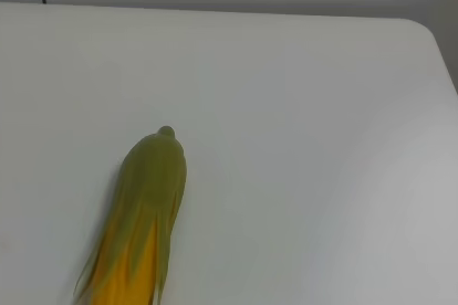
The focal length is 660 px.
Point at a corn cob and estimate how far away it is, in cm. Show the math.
Position in the image: (138, 241)
Opposite edges: (98, 235), (170, 249)
Span in the image = √((170 − 98)² + (249 − 235)²) = 73 px
Real span ≈ 4.9 cm
Distance = focal length × real span ÷ span in the image = 660 × 4.9 ÷ 73 = 44.3 cm
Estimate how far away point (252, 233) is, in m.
0.490
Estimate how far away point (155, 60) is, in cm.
61.1
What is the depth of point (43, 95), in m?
0.567
